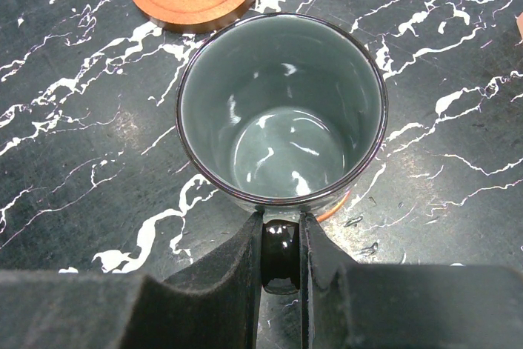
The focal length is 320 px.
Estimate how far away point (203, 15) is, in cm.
24.6
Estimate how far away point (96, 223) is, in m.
0.219
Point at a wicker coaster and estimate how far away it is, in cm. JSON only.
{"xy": [190, 16], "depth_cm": 24.6}
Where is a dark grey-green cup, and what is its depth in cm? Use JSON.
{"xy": [283, 94], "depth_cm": 17.9}
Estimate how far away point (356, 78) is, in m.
0.148
